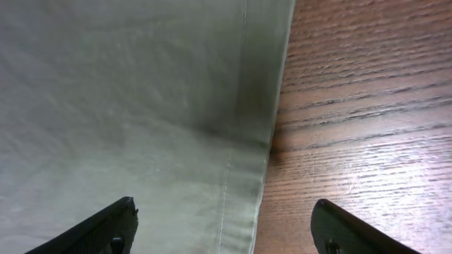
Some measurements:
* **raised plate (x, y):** No raised plate visible
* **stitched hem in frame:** Yes
